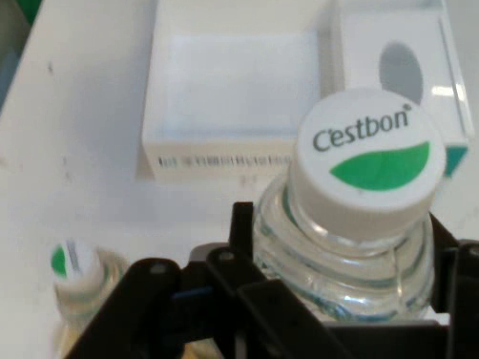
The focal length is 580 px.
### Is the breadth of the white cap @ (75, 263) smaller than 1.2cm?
no

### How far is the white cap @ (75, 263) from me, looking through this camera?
Maybe 14in.

